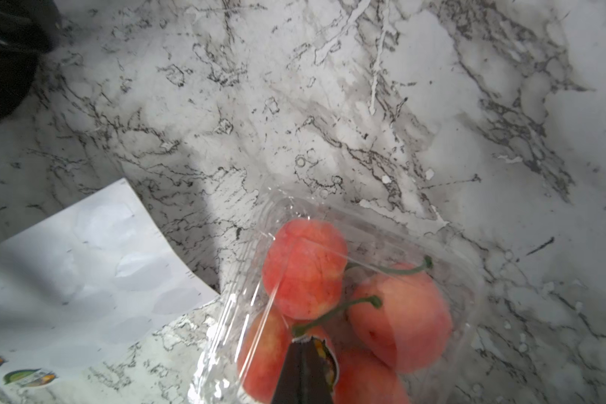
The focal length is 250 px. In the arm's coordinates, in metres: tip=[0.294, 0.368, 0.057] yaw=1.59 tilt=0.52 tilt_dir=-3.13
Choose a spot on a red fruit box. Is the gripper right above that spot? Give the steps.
Red fruit box: at (332, 293)
Spot straight below the gripper: (303, 317)
Error right in the picture: about 0.011 m
Error up in the picture: about 0.022 m
Picture right, in the arm's axes = (cos(yaw), sin(yaw)) = (cos(1.59), sin(1.59)) = (-0.019, 1.000)
Picture up, in the arm's axes = (-sin(yaw), cos(yaw)) = (-1.000, -0.019)
Move = error right * picture right + error up * picture up = 0.011 * (-0.019, 1.000) + 0.022 * (-1.000, -0.019) = (-0.022, 0.011) m
Goal = tip + move = (0.294, 0.368) + (-0.022, 0.011) = (0.272, 0.379) m
Length of the move = sqrt((-0.022)^2 + 0.011^2) = 0.025 m
Lined up (within 0.02 m)? 0.025 >= 0.02, so no
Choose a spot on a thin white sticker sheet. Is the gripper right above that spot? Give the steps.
Thin white sticker sheet: at (88, 296)
Spot straight below the gripper: (303, 317)
Error right in the picture: about -0.119 m
Error up in the picture: about 0.011 m
Picture right, in the arm's axes = (cos(yaw), sin(yaw)) = (cos(1.59), sin(1.59)) = (-0.019, 1.000)
Picture up, in the arm's axes = (-sin(yaw), cos(yaw)) = (-1.000, -0.019)
Move = error right * picture right + error up * picture up = -0.119 * (-0.019, 1.000) + 0.011 * (-1.000, -0.019) = (-0.009, -0.119) m
Goal = tip + move = (0.294, 0.368) + (-0.009, -0.119) = (0.285, 0.249) m
Length of the move = sqrt((-0.009)^2 + (-0.119)^2) = 0.119 m
Lined up (within 0.02 m)? 0.119 >= 0.02, so no
